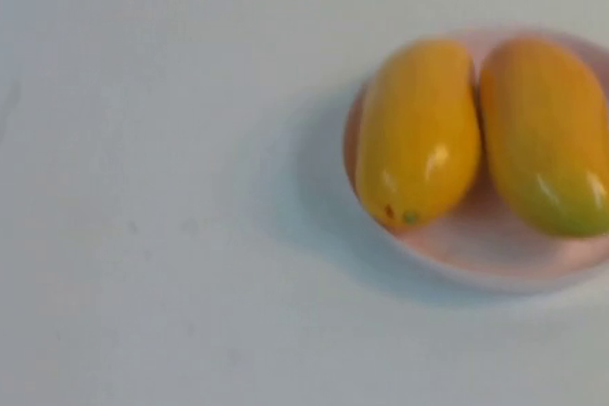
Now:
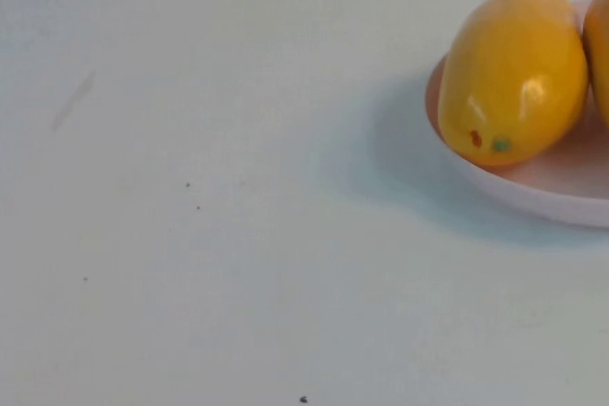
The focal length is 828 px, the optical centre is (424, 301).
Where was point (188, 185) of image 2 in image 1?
[133, 225]
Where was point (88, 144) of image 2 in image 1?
[31, 174]
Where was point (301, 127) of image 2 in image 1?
[231, 159]
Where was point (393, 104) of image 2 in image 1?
[312, 134]
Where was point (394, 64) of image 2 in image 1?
[311, 84]
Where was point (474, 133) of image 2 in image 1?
[388, 207]
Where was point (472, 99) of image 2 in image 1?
[385, 175]
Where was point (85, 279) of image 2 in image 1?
[56, 330]
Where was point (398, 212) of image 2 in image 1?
[324, 259]
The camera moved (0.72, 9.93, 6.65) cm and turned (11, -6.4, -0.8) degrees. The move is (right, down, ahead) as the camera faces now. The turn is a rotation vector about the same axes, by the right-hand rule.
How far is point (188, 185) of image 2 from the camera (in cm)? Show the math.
In image 1: (133, 225)
Lens distortion: small
With the camera's turn undone = (133, 225) rotated by (-11, 6.4, 0.8) degrees = (233, 381)
Shift in y = 381 - 185 = 196 px
Pixels from centre = 381 - 301 = 80 px
Depth = (focal length * move down - pixels from centre * move ahead) / shift = (828 * 9.93 - 80 * 6.65) / 196 = (8222.04 - 532) / 196 = 7690.04 / 196 = 39.2 cm
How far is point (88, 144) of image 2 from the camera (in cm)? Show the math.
In image 1: (31, 174)
Lens distortion: small
With the camera's turn undone = (31, 174) rotated by (-11, 6.4, 0.8) degrees = (143, 332)
Shift in y = 332 - 144 = 188 px
Pixels from centre = 332 - 301 = 31 px
Depth = (focal length * move down - pixels from centre * move ahead) / shift = (828 * 9.93 - 31 * 6.65) / 188 = (8222.04 - 206.15) / 188 = 8015.89 / 188 = 42.6 cm
